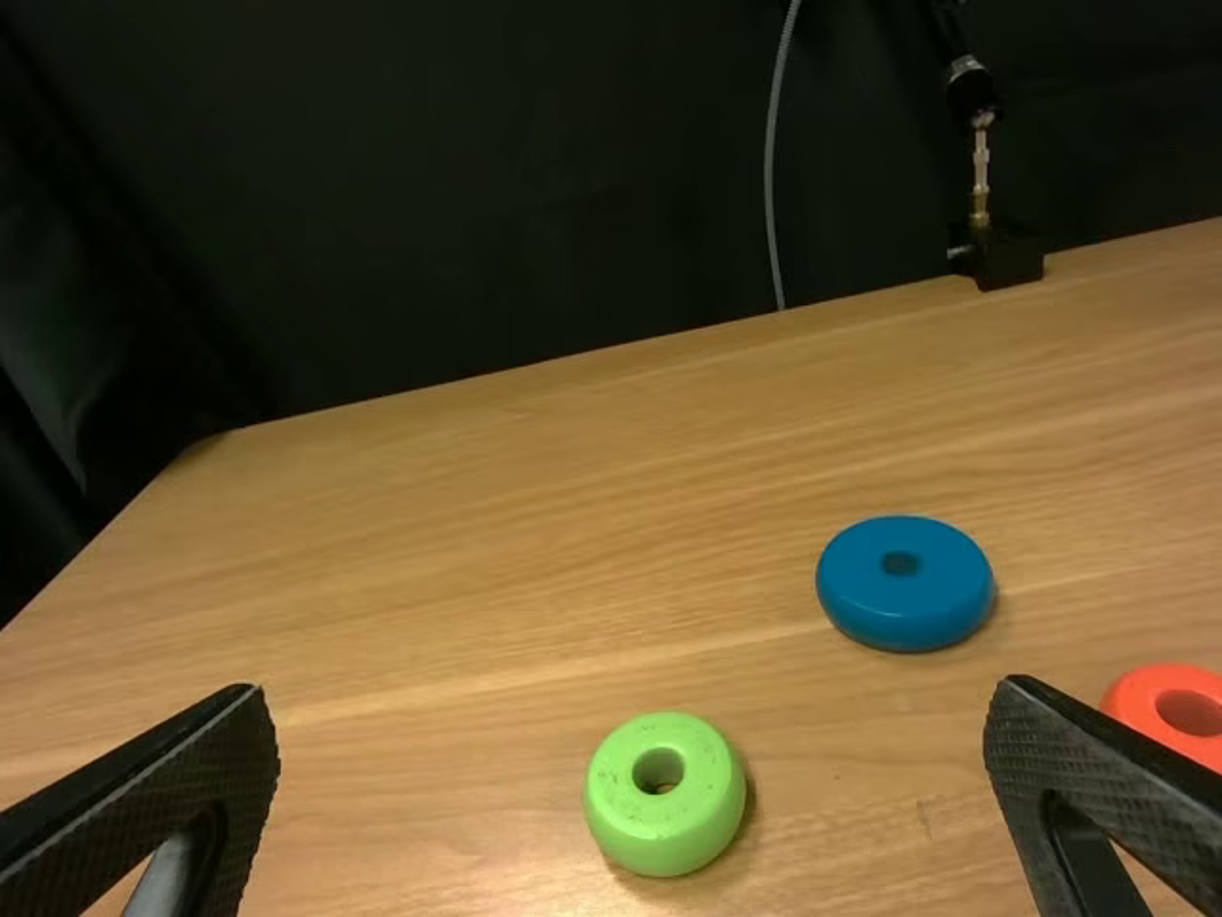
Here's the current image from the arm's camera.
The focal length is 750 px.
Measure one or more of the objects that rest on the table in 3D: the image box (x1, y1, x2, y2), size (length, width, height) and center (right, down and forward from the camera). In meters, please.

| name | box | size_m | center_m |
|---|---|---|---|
| green ring | [584, 713, 747, 877] | [0.049, 0.046, 0.021] | [0.017, 0.109, 0.238] |
| blue ring | [815, 516, 995, 651] | [0.063, 0.058, 0.020] | [0.114, 0.052, 0.295] |

